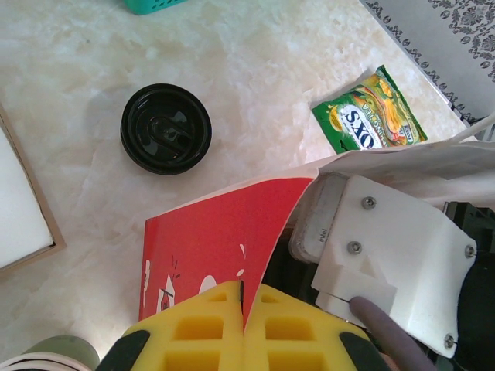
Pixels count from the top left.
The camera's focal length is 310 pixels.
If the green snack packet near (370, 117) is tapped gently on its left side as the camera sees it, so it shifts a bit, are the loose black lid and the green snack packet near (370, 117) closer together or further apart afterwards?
Further apart.
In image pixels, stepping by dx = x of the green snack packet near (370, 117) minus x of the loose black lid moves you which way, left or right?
Right.
